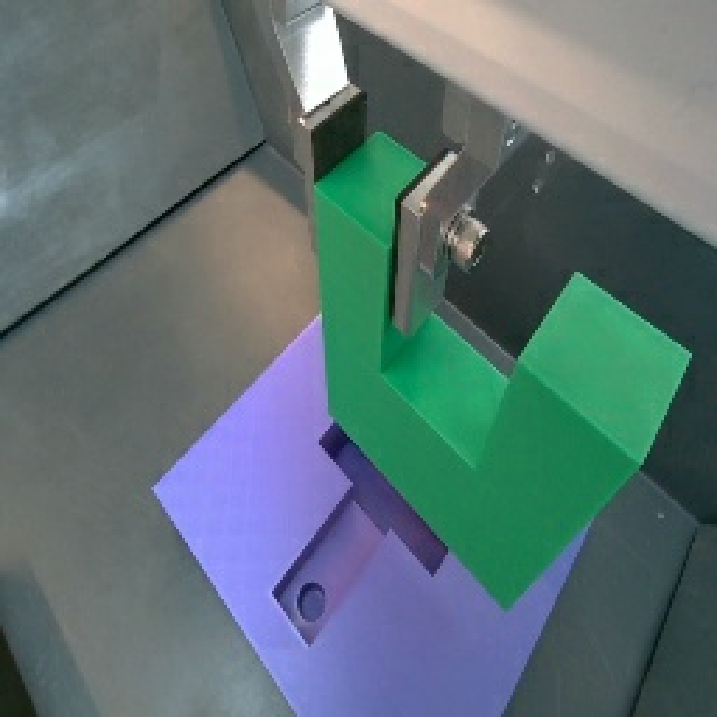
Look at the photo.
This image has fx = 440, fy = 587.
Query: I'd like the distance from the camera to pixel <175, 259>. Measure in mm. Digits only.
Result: 462
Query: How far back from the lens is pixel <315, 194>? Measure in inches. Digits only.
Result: 5
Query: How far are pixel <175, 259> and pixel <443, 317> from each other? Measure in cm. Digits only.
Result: 29
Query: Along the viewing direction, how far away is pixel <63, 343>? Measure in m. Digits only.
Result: 0.41
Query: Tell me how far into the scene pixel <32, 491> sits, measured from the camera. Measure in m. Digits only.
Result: 0.35
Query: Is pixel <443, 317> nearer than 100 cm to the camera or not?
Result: yes
